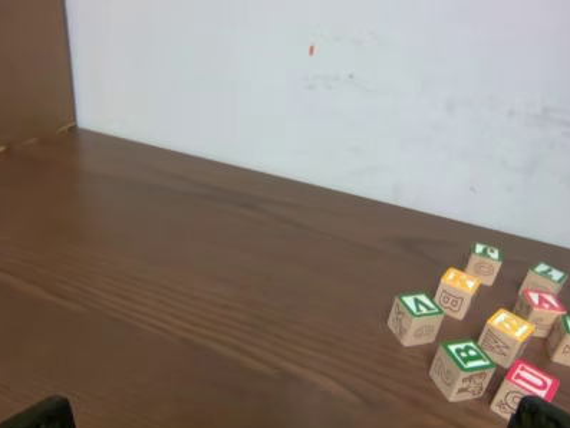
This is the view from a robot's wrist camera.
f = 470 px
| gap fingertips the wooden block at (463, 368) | 10.2 inches |
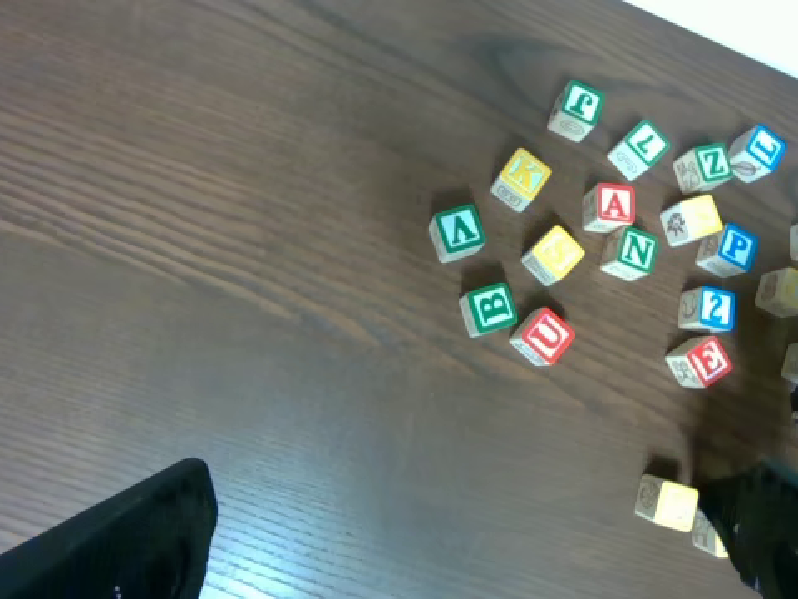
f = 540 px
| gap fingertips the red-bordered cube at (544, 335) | 11.4 inches |
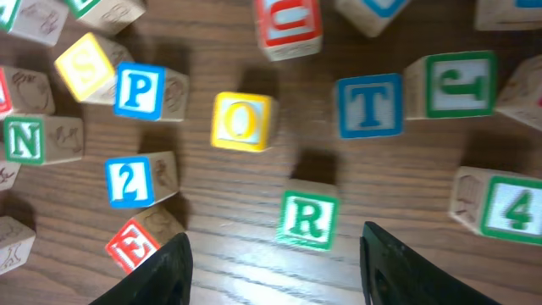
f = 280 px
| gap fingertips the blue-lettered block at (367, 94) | 3.5 inches |
